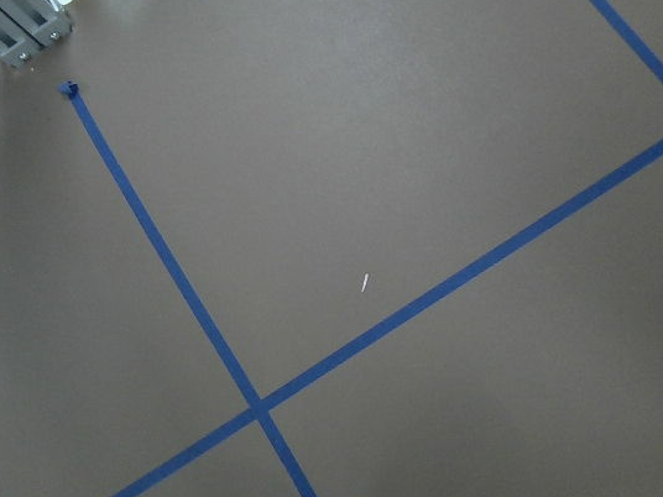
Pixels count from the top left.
The point at (343, 476) is how far from the point at (0, 55) in cm? Roughly is fine.
Answer: 45 centimetres
i need the depth for the point at (343, 476)
[cm] Roughly is fine.
Answer: 41 centimetres
70 centimetres — is the point at (429, 339) closer than that to the camera? (Y/N)
Answer: Y
does the point at (381, 198) sit further than 100 centimetres away from the lens
(Y/N)
Answer: N
the point at (501, 166) further than 30 centimetres from cam
(Y/N)
Answer: Y
i need the depth for the point at (304, 104)
[cm] Roughly is fine.
Answer: 47 centimetres
